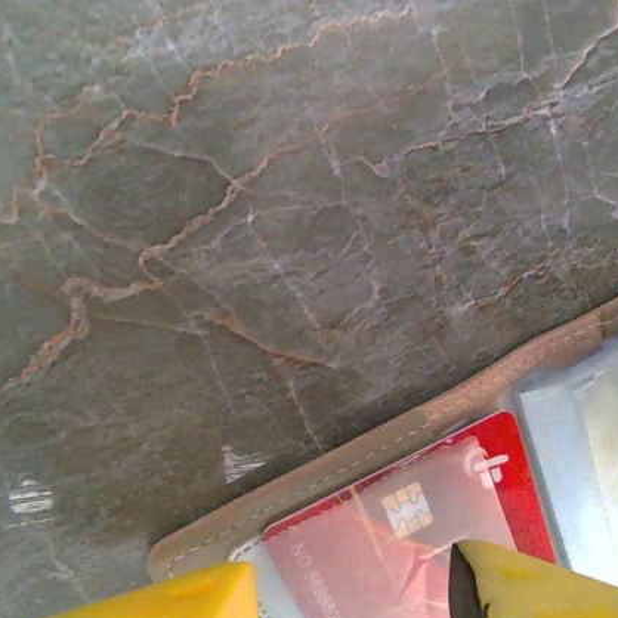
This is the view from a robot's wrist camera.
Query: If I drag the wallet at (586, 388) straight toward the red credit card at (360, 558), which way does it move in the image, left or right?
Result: left
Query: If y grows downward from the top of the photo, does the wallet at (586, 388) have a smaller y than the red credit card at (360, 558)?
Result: yes
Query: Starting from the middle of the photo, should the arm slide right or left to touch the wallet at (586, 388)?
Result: right
